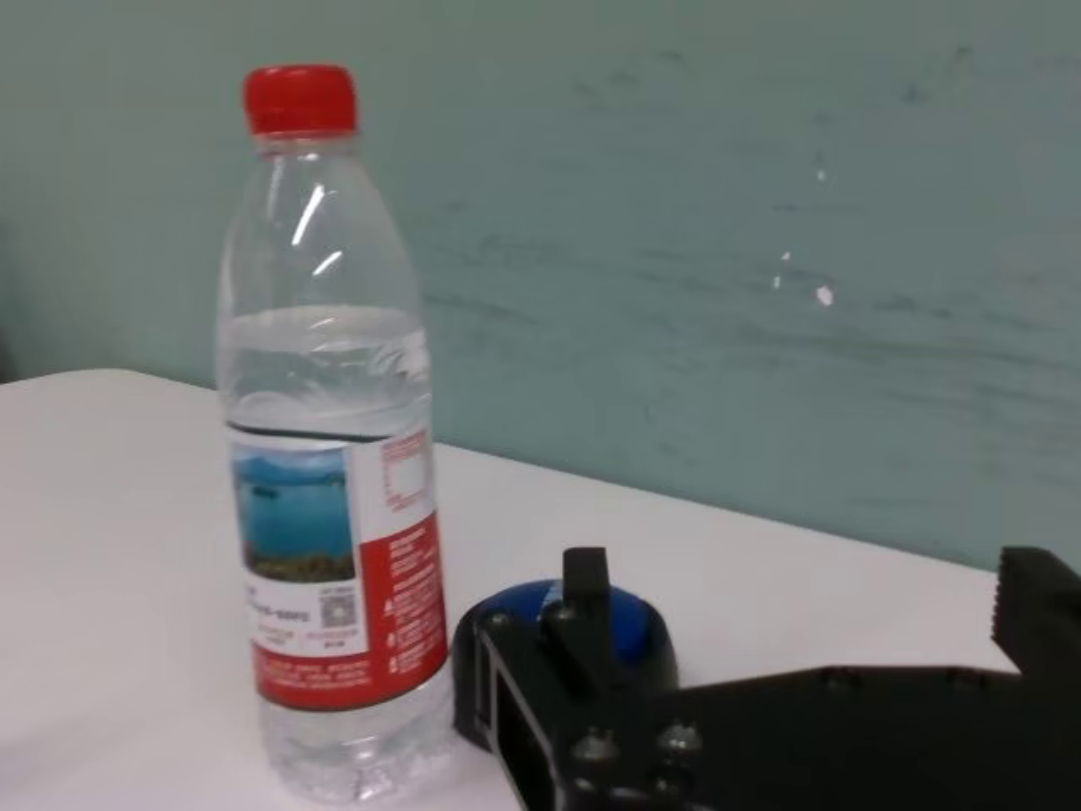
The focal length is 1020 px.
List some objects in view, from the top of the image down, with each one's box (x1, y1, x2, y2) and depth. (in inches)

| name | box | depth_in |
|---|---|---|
| clear plastic water bottle | [218, 66, 451, 804] | 11.5 |
| blue and black object | [453, 547, 677, 750] | 14.0 |

